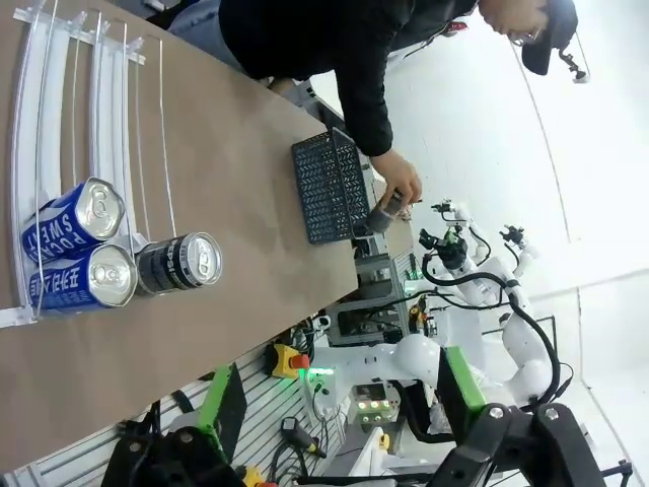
### Say the depth of pixel column 569, row 91.
Roughly 377.3cm.

### Which is closest to the camera between pixel column 412, row 67 and pixel column 302, row 372?
Pixel column 302, row 372.

### Depth-wise, which is further back, pixel column 309, row 237 or pixel column 232, row 352?
Pixel column 309, row 237.

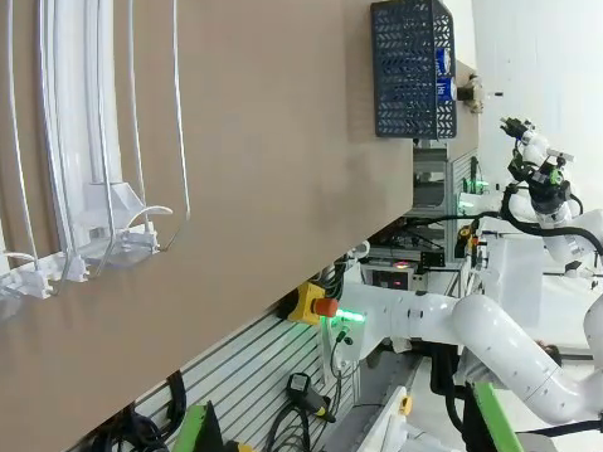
### Say the depth of pixel column 5, row 42.
Roughly 25.6cm.

### Which is closest to the camera between pixel column 309, row 442 and pixel column 121, row 398?
Pixel column 121, row 398.

### Depth-wise, which is further back, pixel column 326, row 325 or pixel column 74, row 283?
Pixel column 326, row 325.

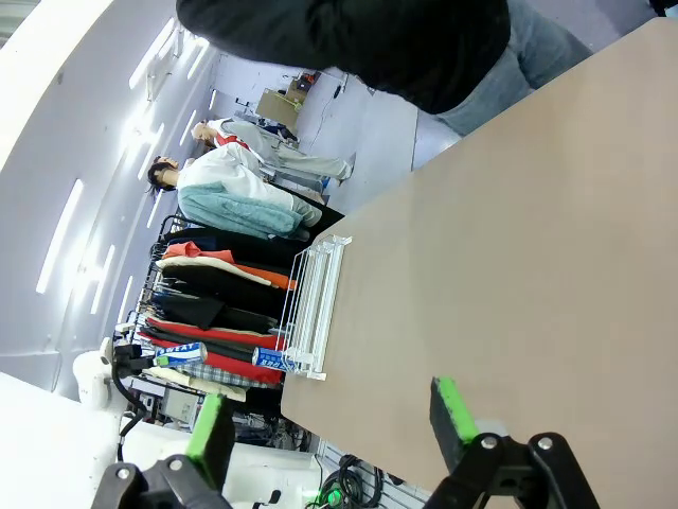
### Say the depth of pixel column 449, row 98.
Roughly 61.0cm.

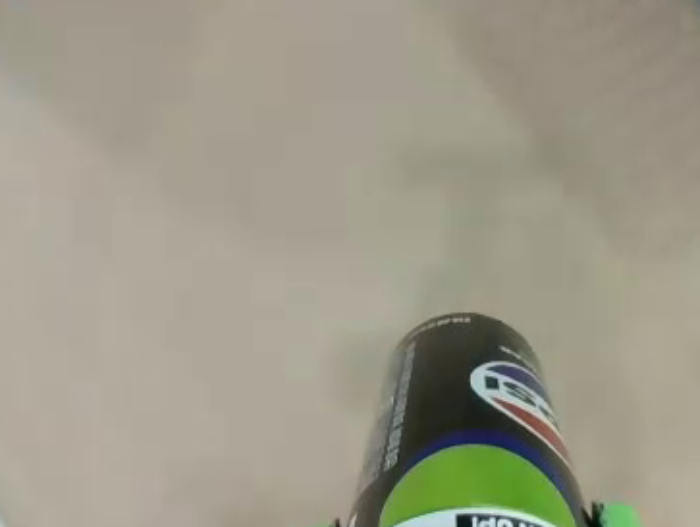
### Say the depth of pixel column 486, row 487.
Roughly 12.1cm.

